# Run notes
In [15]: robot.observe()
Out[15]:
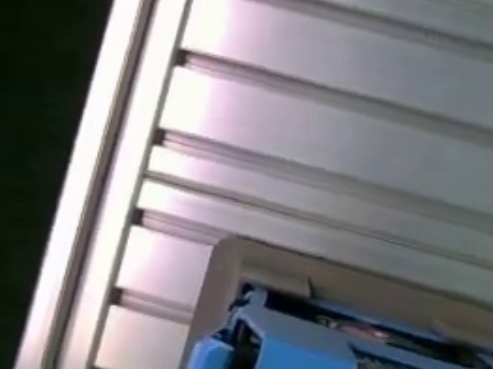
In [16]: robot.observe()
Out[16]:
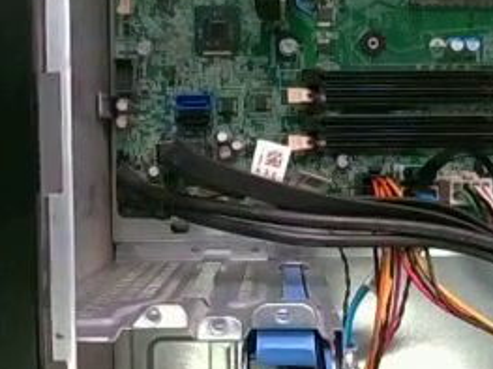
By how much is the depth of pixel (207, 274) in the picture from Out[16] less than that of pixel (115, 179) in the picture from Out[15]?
5.8 cm
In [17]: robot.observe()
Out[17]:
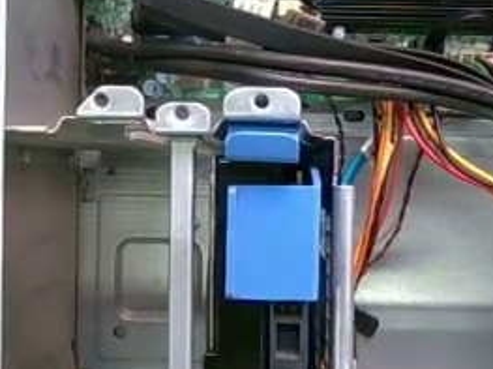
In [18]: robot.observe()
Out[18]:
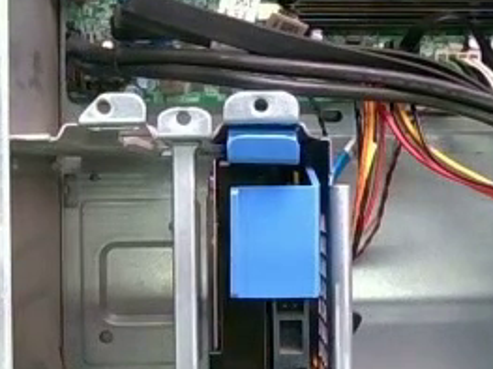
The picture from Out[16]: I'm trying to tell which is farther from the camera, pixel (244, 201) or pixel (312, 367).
pixel (244, 201)
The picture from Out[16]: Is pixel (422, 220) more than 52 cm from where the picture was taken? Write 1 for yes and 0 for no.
0
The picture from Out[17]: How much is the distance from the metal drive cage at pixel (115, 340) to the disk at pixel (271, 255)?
17.7 cm
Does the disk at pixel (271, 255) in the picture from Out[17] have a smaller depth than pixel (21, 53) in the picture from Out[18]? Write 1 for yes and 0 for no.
1
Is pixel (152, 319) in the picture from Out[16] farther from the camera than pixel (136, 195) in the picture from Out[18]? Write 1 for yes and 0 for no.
0
